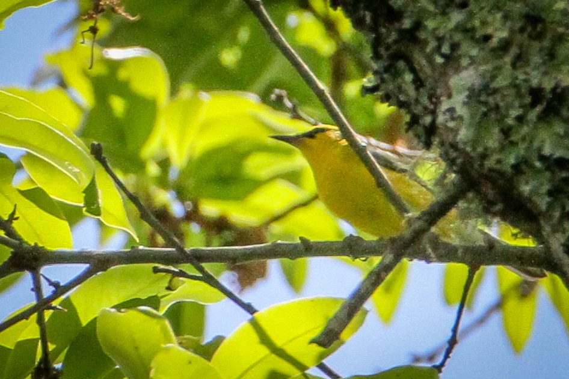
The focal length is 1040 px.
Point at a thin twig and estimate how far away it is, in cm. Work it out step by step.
Pixel: (390, 262)
Edge pixels: (317, 343), (462, 180)
Size in pixels = √((462 − 317)² + (343 − 180)²) = 218 px
True size ≈ 7.3 cm
Distance = focal length × true size / size in pixels = 1040 × 7.3 / 218 = 34.8 cm
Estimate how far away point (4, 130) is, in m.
0.39
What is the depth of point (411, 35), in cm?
35.2
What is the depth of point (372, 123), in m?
0.53
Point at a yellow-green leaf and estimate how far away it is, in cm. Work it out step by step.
Pixel: (516, 308)
Edge pixels: (510, 271), (522, 348)
Size in pixels = √((522 − 510)² + (348 − 271)²) = 78 px
True size ≈ 3.8 cm
Distance = focal length × true size / size in pixels = 1040 × 3.8 / 78 = 50.7 cm
